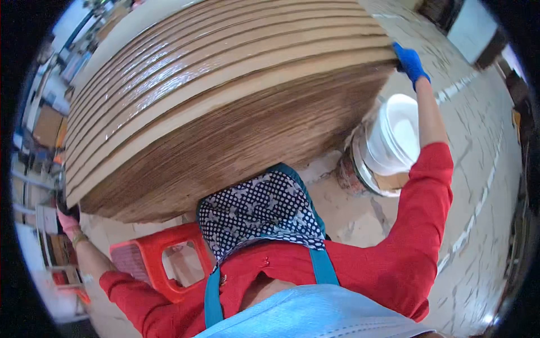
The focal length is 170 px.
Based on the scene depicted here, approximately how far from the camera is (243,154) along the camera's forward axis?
1.595 ft

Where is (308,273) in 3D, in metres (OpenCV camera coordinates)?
(0.045, 0.137, 0.204)

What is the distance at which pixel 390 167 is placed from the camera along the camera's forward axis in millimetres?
432

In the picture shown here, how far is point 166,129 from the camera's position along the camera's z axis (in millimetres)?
263

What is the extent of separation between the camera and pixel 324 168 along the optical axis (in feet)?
2.908

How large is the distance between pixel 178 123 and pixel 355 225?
2.914 ft

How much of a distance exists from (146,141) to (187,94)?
0.116 m

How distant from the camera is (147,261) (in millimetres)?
408

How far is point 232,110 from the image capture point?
303 millimetres

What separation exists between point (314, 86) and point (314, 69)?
0.042m

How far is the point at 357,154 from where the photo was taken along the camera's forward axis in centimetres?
55.5

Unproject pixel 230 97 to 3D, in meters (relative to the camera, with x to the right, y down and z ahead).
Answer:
(-0.080, -0.135, 0.283)

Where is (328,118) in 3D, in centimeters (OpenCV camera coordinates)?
(16.6, -17.1, 50.4)

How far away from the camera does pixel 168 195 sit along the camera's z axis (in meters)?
0.493

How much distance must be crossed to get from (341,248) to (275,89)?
30.9 cm

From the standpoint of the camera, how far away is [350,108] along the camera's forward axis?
0.501 metres
